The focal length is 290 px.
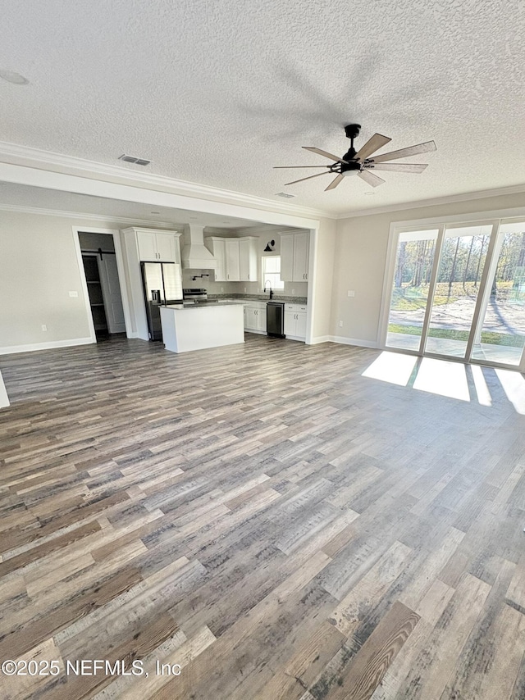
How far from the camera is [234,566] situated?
1584 millimetres

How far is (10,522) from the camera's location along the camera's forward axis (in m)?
1.88

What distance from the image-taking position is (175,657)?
119 cm

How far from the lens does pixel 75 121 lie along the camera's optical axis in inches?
103

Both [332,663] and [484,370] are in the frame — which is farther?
[484,370]

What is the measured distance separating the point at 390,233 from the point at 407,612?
6.03m

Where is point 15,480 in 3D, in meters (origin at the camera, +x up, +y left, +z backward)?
(-1.02, 1.92, -2.27)

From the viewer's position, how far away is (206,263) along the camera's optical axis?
25.4 ft

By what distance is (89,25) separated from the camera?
1.61 metres

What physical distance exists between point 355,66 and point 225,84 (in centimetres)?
90

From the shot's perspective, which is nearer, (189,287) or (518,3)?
(518,3)

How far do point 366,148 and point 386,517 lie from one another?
2.77 metres

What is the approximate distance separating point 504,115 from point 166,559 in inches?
165

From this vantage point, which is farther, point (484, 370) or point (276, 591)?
point (484, 370)

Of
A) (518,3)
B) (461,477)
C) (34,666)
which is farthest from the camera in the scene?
(461,477)

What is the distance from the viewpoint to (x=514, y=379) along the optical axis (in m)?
4.50

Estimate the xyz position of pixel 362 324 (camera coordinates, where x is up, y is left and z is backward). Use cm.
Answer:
(58, -226, -655)

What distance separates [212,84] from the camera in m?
2.11

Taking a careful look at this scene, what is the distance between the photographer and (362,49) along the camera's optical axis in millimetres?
1778

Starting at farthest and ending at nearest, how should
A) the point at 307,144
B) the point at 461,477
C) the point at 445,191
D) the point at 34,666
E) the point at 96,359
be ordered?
the point at 96,359 → the point at 445,191 → the point at 307,144 → the point at 461,477 → the point at 34,666

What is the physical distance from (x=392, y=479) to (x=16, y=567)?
2.45m

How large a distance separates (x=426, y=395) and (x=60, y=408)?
462cm

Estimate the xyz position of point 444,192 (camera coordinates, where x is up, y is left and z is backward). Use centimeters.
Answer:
(258, -297, -476)
